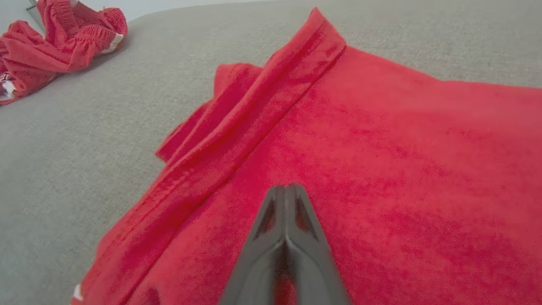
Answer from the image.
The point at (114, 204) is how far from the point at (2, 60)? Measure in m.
0.323 m
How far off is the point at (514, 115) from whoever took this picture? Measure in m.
0.127 m
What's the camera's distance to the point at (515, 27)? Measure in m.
0.178 m
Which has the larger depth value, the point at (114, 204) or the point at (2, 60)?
The point at (2, 60)
